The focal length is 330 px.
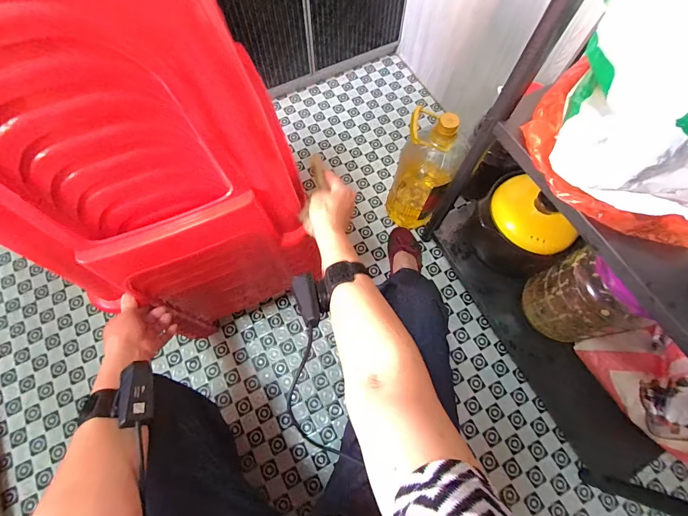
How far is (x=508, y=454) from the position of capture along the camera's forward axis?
77.3 centimetres

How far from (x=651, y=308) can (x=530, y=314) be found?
33.3 cm

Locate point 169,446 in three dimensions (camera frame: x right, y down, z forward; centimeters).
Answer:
(-23.2, 25.0, 43.8)

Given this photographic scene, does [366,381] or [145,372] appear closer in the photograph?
[366,381]

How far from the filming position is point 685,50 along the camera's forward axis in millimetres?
286

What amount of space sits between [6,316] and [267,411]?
0.744 meters

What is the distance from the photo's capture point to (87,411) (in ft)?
1.261

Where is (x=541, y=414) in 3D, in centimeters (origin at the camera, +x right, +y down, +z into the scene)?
(48.1, 38.0, 80.2)

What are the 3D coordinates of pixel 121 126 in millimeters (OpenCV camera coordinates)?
(-216, -127, 319)

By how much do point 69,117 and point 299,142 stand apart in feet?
2.693

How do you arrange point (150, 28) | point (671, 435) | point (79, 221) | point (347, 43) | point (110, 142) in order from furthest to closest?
point (347, 43)
point (671, 435)
point (79, 221)
point (110, 142)
point (150, 28)

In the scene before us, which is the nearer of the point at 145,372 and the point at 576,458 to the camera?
the point at 145,372

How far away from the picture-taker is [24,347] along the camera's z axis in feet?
2.763

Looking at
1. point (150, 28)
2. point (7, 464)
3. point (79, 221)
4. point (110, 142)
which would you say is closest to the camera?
point (150, 28)

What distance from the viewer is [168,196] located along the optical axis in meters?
0.443

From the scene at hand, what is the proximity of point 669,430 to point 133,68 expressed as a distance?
1007 millimetres

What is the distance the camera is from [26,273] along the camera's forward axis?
0.908m

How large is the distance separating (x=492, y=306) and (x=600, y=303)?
0.262m

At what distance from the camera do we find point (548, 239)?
67.1 centimetres

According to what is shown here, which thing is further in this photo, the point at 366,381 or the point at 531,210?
the point at 531,210

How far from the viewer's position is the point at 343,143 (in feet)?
3.517

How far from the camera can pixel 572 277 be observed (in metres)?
0.628

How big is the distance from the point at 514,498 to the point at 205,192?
0.905m
